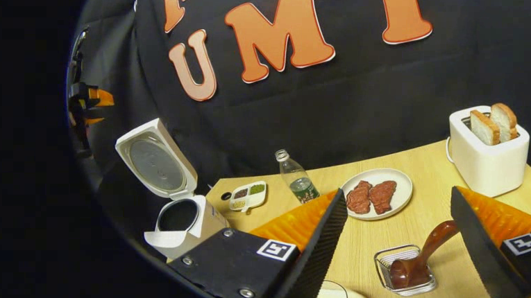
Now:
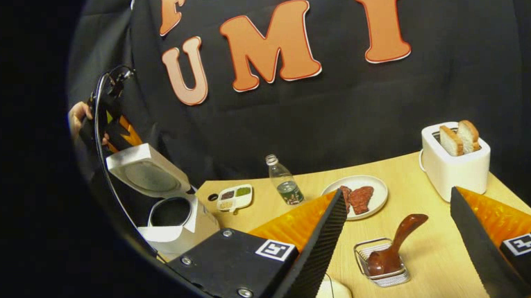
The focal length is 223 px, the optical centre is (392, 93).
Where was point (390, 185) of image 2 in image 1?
[415, 179]
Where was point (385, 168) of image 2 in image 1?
[409, 159]
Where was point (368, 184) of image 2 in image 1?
[390, 179]
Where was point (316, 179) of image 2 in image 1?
[334, 174]
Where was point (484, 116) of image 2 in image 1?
[517, 99]
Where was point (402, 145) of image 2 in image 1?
[427, 133]
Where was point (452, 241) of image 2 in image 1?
hidden
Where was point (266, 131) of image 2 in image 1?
[279, 123]
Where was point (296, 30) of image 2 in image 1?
[306, 14]
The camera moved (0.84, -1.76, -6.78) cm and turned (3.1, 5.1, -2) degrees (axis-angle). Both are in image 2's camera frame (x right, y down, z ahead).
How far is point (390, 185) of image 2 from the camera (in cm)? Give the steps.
Same point in image 1: (415, 179)
Lens distortion: too large to triangulate
Estimated depth ~ 61.0 cm
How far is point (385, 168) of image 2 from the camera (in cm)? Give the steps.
Same point in image 1: (409, 159)
Lens distortion: too large to triangulate
Estimated depth ~ 71.2 cm
